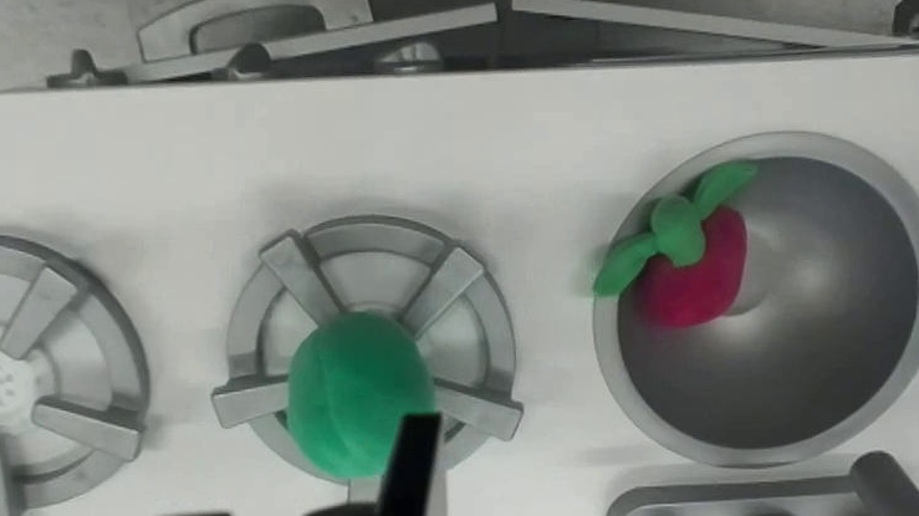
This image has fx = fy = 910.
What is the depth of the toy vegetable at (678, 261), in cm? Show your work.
True size ~ 7.9 cm
Endpoints: (648, 322), (728, 163)
Size in pixels = sqrt((728 - 648)**2 + (322 - 163)**2) = 178 px
Depth = focal length * true size / size in pixels = 910 * 7.9 / 178 = 40.4 cm
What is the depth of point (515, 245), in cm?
40.9
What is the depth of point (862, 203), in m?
0.41
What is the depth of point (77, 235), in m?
0.39
